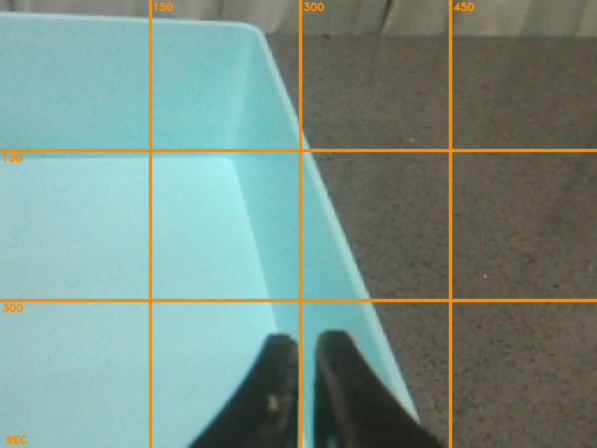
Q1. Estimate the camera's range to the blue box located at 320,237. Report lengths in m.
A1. 0.305 m

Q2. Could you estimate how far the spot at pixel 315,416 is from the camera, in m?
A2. 0.104 m

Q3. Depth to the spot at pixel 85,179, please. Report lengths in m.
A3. 0.440 m

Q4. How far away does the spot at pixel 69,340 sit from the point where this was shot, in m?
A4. 0.347 m

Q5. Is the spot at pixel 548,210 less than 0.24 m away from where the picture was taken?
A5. No

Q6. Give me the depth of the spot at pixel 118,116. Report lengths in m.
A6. 0.439 m

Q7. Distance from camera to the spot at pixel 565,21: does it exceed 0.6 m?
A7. Yes

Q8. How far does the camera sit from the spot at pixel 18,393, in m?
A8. 0.321 m

